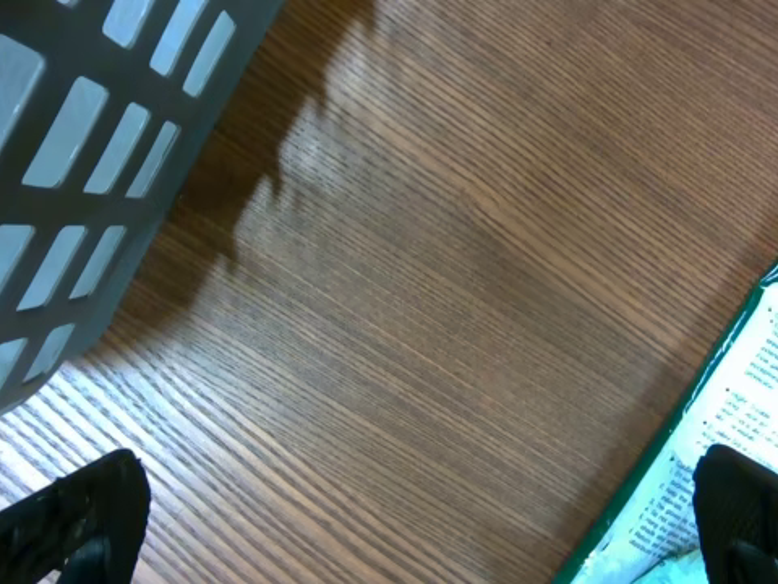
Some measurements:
The range from the camera to the grey basket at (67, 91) is 12 cm.
From the wrist cam's viewpoint, getting the tool on the grey basket means going up.
To center on the grey basket, the arm must translate left.
